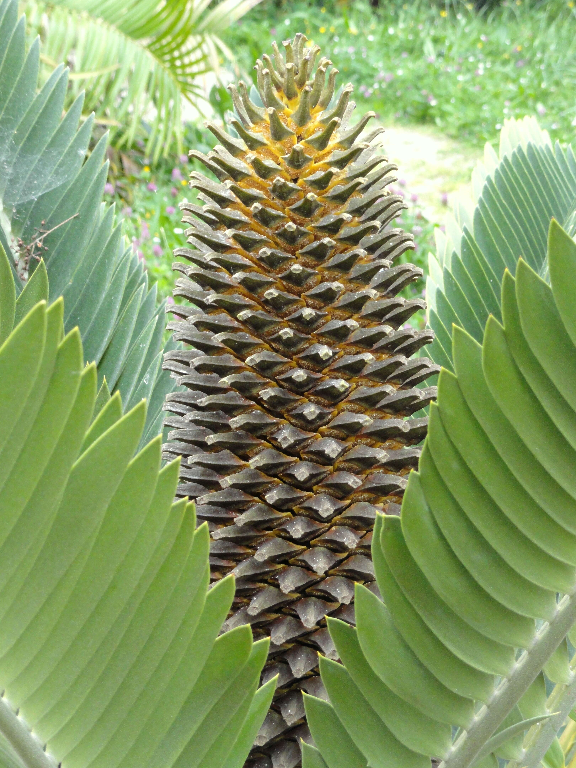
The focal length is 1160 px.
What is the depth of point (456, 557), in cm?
59.0
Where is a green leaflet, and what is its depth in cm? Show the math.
Position in the image: (416, 635)
Opposite edges: (358, 586), (488, 700)
Size in pixels = √((488 - 358)² + (700 - 586)²) = 173 px
Real size ≈ 9.0 cm
Depth = focal length × real size / size in pixels = 1160 × 9.0 / 173 = 60.3 cm
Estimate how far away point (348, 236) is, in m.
0.694
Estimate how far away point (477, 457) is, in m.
0.580
